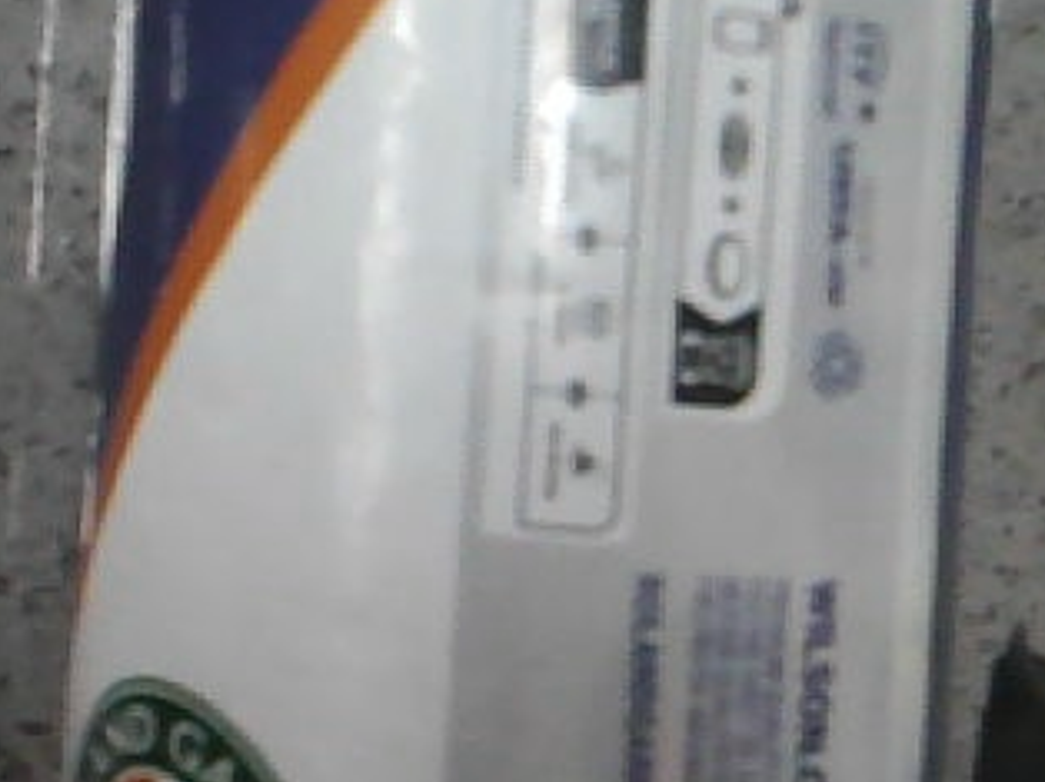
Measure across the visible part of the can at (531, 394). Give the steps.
Actual size ≈ 5.9 cm
Opposite edges: (103, 365), (953, 424)
Size in the image = sqrt((953 - 103)^2 + (424 - 365)^2) = 852 px
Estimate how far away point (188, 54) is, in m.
0.107
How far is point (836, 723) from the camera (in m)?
0.109
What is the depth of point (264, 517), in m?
0.104
